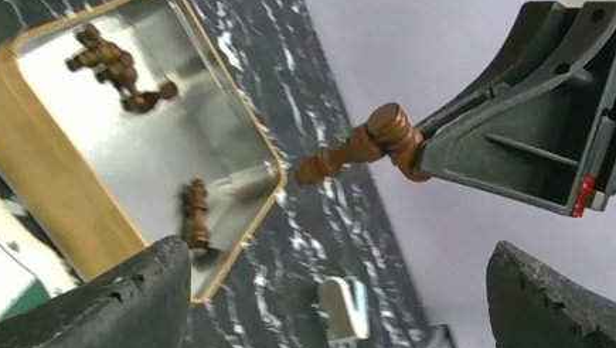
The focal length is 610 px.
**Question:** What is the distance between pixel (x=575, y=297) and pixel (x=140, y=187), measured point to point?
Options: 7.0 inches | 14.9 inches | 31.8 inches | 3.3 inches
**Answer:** 14.9 inches

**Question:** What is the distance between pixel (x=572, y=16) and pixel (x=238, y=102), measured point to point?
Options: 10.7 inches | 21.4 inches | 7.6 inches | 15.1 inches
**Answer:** 10.7 inches

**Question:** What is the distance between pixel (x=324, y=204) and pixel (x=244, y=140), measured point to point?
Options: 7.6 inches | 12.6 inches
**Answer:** 7.6 inches

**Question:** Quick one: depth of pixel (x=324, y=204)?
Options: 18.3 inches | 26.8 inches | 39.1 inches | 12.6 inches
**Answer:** 26.8 inches

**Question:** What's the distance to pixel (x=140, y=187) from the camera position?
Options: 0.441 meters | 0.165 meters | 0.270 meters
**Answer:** 0.441 meters

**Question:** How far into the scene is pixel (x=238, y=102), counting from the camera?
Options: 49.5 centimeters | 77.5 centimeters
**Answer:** 49.5 centimeters

